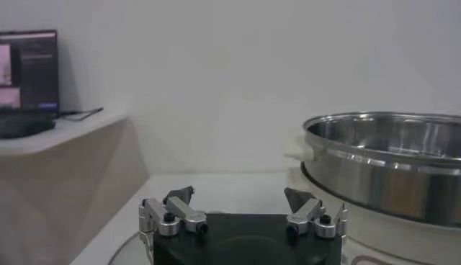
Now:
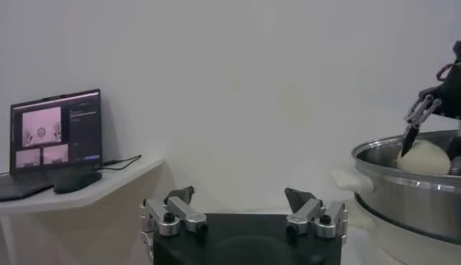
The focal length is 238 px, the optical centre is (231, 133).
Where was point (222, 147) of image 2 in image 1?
[189, 108]
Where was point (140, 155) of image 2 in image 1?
[102, 108]
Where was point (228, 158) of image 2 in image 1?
[194, 119]
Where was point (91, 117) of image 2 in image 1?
[47, 61]
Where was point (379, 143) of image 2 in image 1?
[331, 118]
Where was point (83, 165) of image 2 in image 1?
[37, 112]
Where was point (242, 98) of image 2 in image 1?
[213, 58]
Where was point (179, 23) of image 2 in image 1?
out of view
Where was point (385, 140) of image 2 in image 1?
[337, 116]
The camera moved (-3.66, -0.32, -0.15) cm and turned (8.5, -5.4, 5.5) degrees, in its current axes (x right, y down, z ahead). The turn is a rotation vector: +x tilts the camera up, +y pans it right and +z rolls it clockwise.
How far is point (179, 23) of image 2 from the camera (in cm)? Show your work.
Same point in image 1: out of view, so can't triangulate
Estimated depth ~ 75.2 cm
